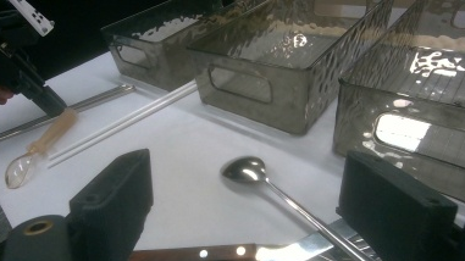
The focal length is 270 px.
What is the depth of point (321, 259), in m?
0.182
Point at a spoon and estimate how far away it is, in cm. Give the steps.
Position in the image: (20, 168)
Edges: (6, 184), (76, 114)
Size in pixels = sqrt((76 - 6)^2 + (184 - 114)^2) = 99 px
Real size ≈ 12.2 cm
Distance from the camera = focal length * real size / size in pixels = 270 * 12.2 / 99 = 33.3 cm
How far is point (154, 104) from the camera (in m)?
0.372
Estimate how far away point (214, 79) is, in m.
0.310
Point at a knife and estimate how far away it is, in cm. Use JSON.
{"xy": [270, 259], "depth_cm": 18.0}
